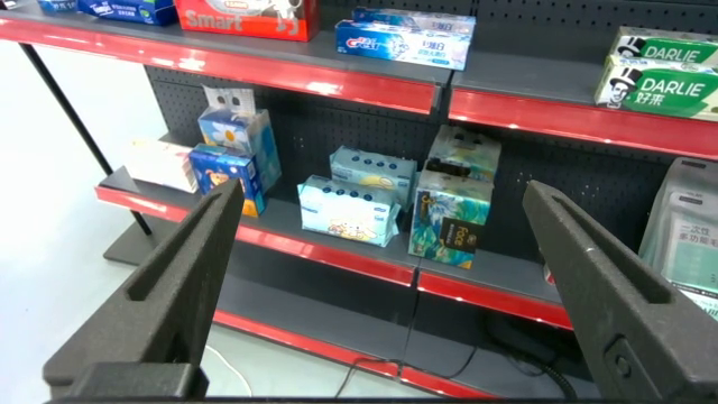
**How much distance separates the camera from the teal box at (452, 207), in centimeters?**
66.5

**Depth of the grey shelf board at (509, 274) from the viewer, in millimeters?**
756

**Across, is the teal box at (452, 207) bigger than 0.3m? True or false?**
False

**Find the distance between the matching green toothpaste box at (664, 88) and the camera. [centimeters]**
41.8

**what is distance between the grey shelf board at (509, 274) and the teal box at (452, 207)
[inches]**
8.6

